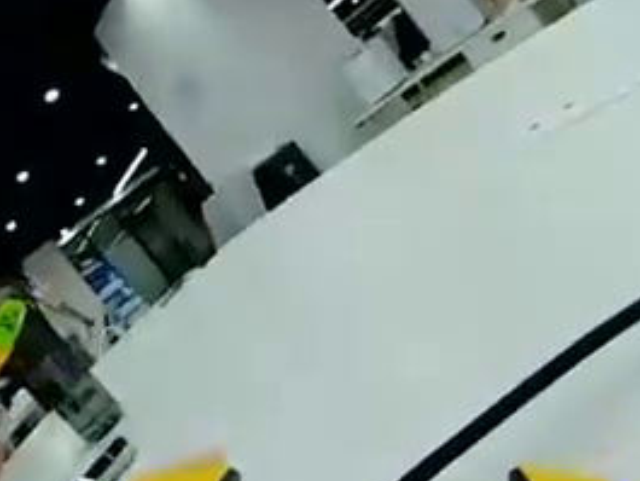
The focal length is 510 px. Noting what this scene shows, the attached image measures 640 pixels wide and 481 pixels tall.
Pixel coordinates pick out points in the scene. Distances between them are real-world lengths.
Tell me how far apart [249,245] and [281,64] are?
2.14m

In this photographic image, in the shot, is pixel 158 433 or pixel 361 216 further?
pixel 361 216

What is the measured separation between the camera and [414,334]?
279mm

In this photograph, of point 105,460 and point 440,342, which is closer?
point 440,342

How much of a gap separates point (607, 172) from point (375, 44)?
8.752 feet

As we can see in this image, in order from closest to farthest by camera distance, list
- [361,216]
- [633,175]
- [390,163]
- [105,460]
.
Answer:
1. [633,175]
2. [105,460]
3. [361,216]
4. [390,163]

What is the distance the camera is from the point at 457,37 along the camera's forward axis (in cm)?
230.4

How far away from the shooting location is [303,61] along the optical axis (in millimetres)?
3169

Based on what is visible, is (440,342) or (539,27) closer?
(440,342)

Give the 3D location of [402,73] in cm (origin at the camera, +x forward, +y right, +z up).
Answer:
(277.7, 45.7, 94.9)

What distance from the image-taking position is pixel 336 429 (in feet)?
0.83

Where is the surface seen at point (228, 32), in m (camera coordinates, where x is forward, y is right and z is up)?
(2.844, -0.568, 1.229)

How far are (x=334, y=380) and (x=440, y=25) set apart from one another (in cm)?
237.4

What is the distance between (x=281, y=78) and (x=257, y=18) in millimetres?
484

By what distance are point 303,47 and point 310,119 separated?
592 millimetres

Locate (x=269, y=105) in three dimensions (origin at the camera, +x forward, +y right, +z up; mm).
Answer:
(3005, -314, 811)

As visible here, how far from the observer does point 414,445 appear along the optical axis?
20.0cm

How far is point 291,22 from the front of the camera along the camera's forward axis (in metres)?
3.23

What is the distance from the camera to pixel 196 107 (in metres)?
3.30

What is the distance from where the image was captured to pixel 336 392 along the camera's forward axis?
0.29 metres

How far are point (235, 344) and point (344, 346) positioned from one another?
23.4 centimetres

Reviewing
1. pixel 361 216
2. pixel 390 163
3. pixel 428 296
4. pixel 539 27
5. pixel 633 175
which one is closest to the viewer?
pixel 633 175

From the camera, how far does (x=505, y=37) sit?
2.14m
